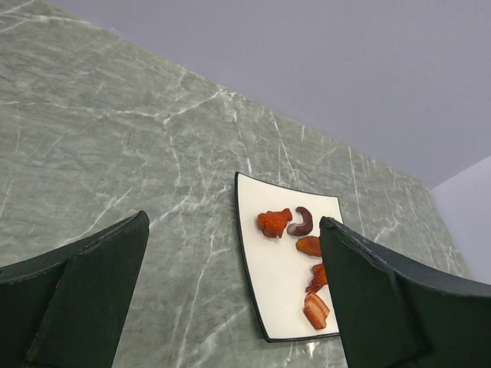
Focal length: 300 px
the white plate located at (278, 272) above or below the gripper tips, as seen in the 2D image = below
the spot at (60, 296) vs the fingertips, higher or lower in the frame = lower
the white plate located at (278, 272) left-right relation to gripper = right
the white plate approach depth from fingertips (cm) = 7.5
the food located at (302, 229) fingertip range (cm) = 30.3
